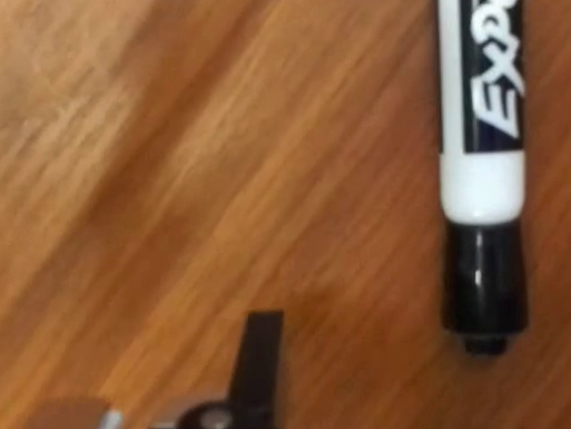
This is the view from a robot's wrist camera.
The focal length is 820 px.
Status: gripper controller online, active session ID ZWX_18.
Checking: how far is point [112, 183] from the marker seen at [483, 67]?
0.082 m
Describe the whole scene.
A brown wood-grain surface fills most of the view, with diagonal grain and a soft shine at the upper left. An Expo marker with a black cap lies at the upper right, cut off by the top edge. A dark, blurry finger-like part, probably the gripper's, pokes in from the bottom.
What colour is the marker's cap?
The marker's cap is black.
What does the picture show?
It shows a black and white Expo marker on a wood-grain surface, with part of a dark gripper at the bottom edge.
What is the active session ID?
The active session ID is ZWX_18.
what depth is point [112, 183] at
0.180 m
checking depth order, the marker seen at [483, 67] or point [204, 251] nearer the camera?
the marker seen at [483, 67]
